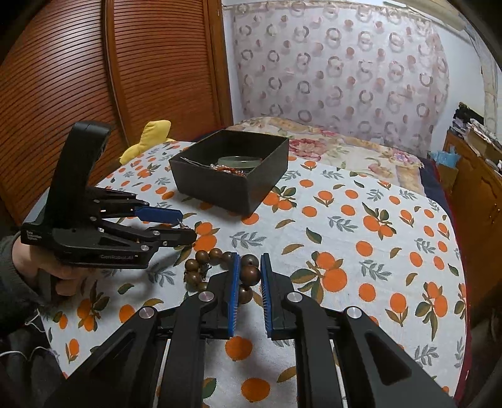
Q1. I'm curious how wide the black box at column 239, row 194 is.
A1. Just about 6.2 inches.

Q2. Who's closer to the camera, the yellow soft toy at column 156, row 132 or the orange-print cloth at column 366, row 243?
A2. The orange-print cloth, by the look of it.

